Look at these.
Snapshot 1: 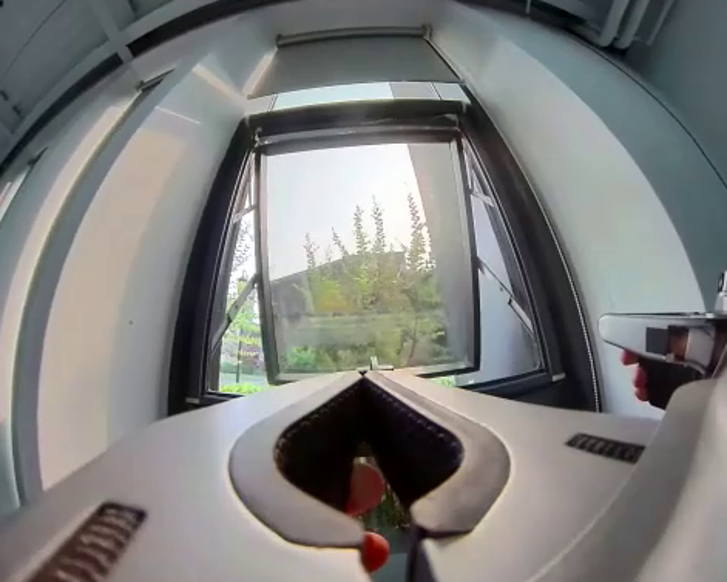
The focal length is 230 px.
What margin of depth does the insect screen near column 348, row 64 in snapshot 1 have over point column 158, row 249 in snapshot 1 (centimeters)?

Seen from the camera, the insect screen near column 348, row 64 in snapshot 1 lies further off than point column 158, row 249 in snapshot 1 by about 30.5 centimeters.

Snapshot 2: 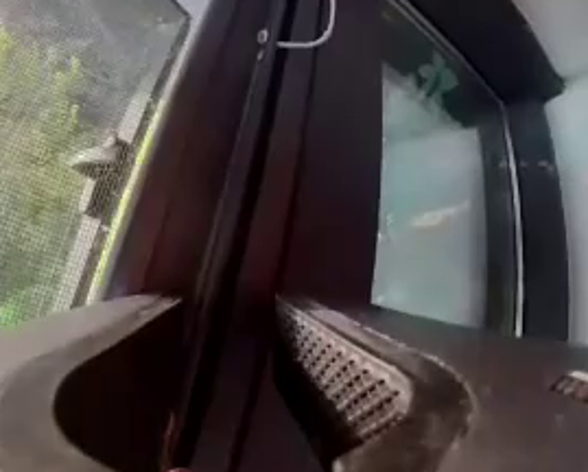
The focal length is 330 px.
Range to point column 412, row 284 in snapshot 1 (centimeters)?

From where the picture was taken, point column 412, row 284 in snapshot 1 is about 72.4 centimeters away.

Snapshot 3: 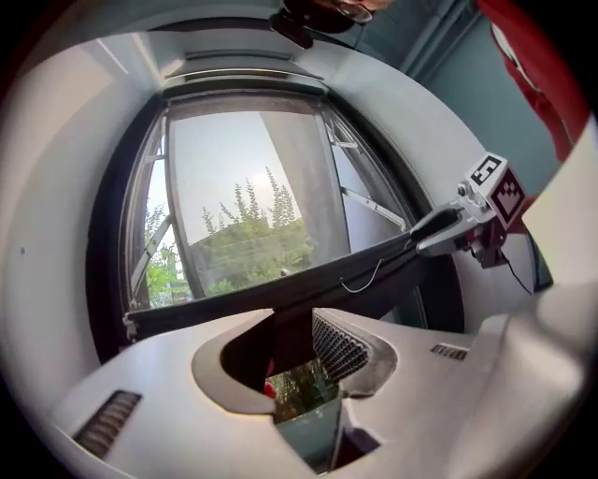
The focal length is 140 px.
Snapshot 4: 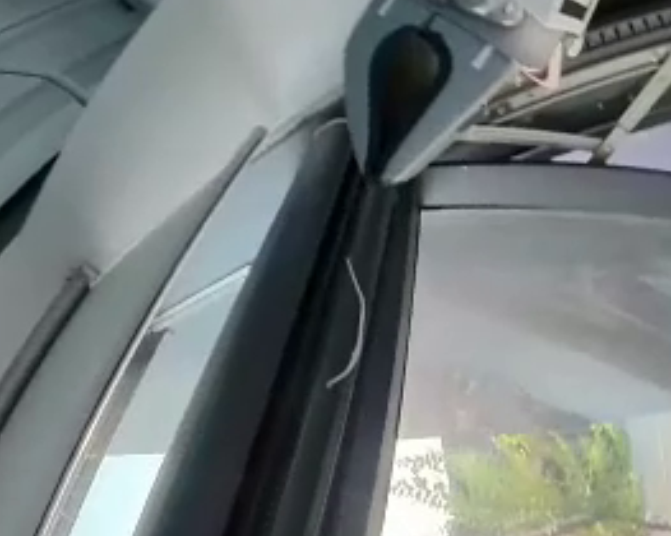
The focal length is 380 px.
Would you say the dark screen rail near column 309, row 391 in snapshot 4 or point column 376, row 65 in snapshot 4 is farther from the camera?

Of the pair the dark screen rail near column 309, row 391 in snapshot 4 and point column 376, row 65 in snapshot 4, the one farther out is point column 376, row 65 in snapshot 4.

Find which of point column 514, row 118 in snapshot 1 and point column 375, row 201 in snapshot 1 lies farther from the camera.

Ranking point column 514, row 118 in snapshot 1 and point column 375, row 201 in snapshot 1 by depth, the farther comes out as point column 375, row 201 in snapshot 1.

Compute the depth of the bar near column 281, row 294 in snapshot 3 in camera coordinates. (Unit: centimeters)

The depth of the bar near column 281, row 294 in snapshot 3 is 18.3 centimeters.

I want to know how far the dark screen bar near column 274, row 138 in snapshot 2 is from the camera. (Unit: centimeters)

From where the picture was taken, the dark screen bar near column 274, row 138 in snapshot 2 is about 12.1 centimeters away.

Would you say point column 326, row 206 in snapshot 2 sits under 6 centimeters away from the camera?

no

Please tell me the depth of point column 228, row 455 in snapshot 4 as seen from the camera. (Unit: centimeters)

The image puts point column 228, row 455 in snapshot 4 at a depth of 16.9 centimeters.

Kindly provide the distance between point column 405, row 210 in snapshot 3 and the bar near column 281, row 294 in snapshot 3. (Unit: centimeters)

The real-world distance between point column 405, row 210 in snapshot 3 and the bar near column 281, row 294 in snapshot 3 is approximately 40.7 centimeters.

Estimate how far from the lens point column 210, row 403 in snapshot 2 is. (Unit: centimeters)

From the look of it, point column 210, row 403 in snapshot 2 is 11.0 centimeters from the camera.

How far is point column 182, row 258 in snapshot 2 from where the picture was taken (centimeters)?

From the look of it, point column 182, row 258 in snapshot 2 is 10.7 centimeters from the camera.

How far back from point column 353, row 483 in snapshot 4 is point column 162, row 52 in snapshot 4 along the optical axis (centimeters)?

The extra depth of point column 162, row 52 in snapshot 4 over point column 353, row 483 in snapshot 4 is 28.8 centimeters.

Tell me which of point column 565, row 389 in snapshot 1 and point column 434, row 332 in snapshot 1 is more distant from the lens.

Between point column 565, row 389 in snapshot 1 and point column 434, row 332 in snapshot 1, the greater distance from the camera belongs to point column 434, row 332 in snapshot 1.

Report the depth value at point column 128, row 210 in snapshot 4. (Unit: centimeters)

Point column 128, row 210 in snapshot 4 lies at roughly 67.0 centimeters from the camera.

